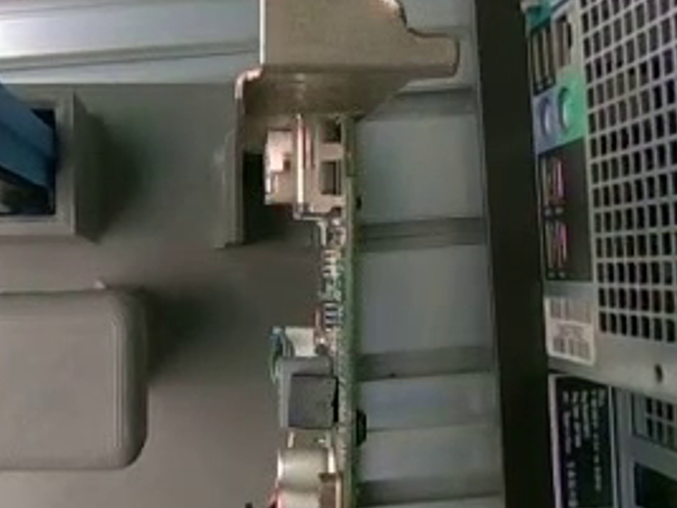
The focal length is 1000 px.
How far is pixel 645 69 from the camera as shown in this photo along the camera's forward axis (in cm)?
22.7

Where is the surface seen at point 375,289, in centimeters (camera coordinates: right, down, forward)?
(1.1, 1.1, 31.0)

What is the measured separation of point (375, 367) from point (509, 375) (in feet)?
0.13

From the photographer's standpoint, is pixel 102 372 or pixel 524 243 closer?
pixel 102 372

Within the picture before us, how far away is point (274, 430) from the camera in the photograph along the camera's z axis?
0.30m

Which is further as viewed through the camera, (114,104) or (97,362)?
(114,104)

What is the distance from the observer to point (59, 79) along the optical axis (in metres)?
0.30

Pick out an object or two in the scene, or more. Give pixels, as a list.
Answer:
- gpu (327, 332)

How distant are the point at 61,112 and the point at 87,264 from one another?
0.06 meters

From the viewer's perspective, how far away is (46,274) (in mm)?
294

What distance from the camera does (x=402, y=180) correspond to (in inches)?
12.25

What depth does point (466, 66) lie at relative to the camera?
1.014 ft

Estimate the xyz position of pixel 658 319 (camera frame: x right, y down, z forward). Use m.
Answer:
(0.070, 0.015, 0.227)

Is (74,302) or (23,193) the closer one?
(74,302)

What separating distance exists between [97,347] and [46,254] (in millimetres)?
146

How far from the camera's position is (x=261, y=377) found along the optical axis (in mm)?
301

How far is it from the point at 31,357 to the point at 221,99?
0.16m

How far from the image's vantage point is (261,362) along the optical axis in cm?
30.1
